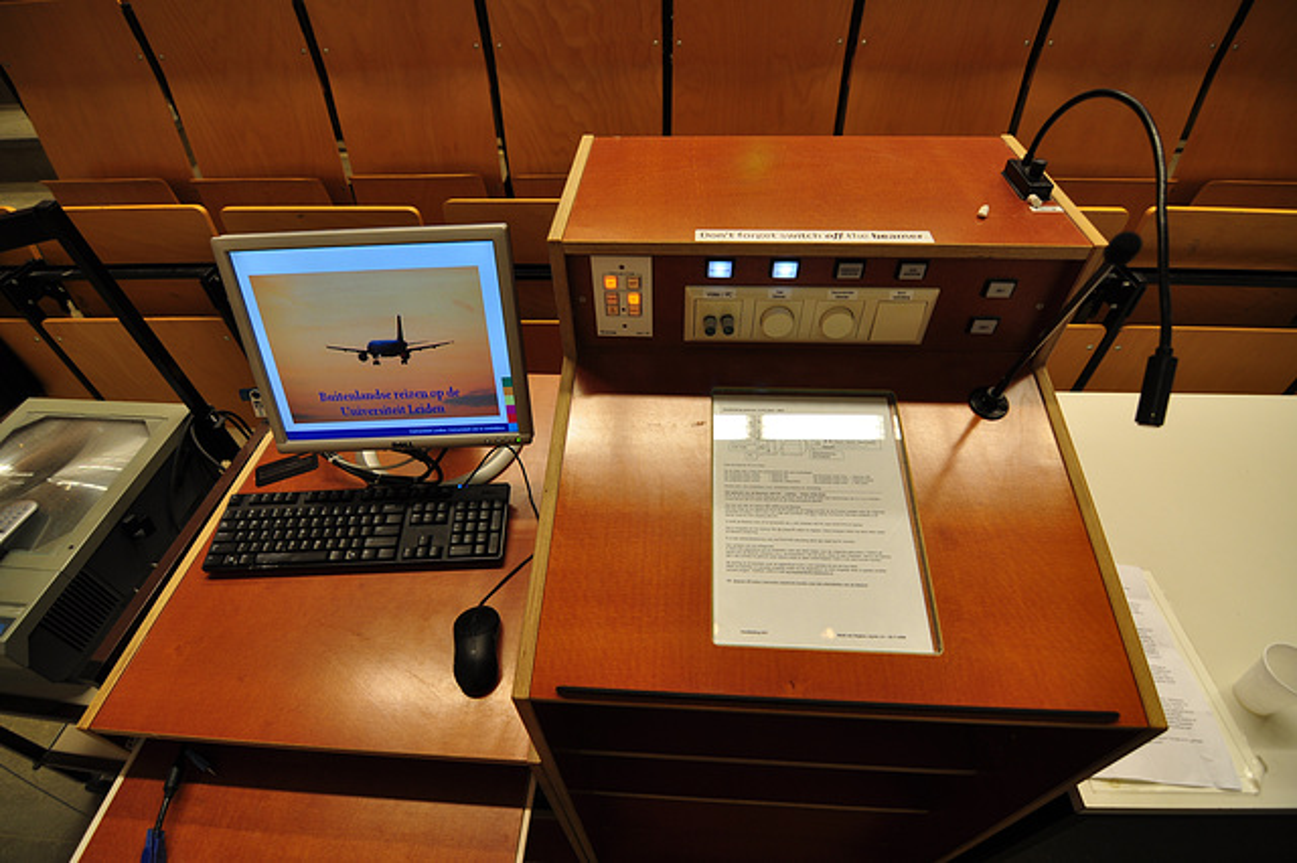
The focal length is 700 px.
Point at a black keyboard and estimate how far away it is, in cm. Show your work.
Position in the image: (361, 531)
Opposite edges: (211, 543), (507, 519)
Size in the image = √((507 - 211)² + (543 - 519)²) = 297 px
Actual size ≈ 39.0 cm
Distance = focal length × actual size / size in the image = 700 × 39.0 / 297 = 91.9 cm
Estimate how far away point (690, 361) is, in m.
0.910
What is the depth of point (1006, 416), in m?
0.841
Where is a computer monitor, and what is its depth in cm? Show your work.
Position in the image: (384, 335)
Opposite edges: (230, 298), (525, 371)
Size in the image = √((525 - 230)² + (371 - 298)²) = 304 px
Actual size ≈ 37.2 cm
Distance = focal length × actual size / size in the image = 700 × 37.2 / 304 = 85.7 cm
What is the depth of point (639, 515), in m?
0.779
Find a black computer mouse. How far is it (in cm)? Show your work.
Position in the image: (477, 651)
Opposite edges: (475, 697), (479, 606)
Size in the image = √((479 - 475)² + (697 - 606)²) = 91 px
Actual size ≈ 10.3 cm
Distance = focal length × actual size / size in the image = 700 × 10.3 / 91 = 79.2 cm
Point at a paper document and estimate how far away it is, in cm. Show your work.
Position in the image: (813, 527)
Opposite edges: (775, 396), (850, 649)
Size in the image = √((850 - 775)² + (649 - 396)²) = 264 px
Actual size ≈ 29.2 cm
Distance = focal length × actual size / size in the image = 700 × 29.2 / 264 = 77.4 cm
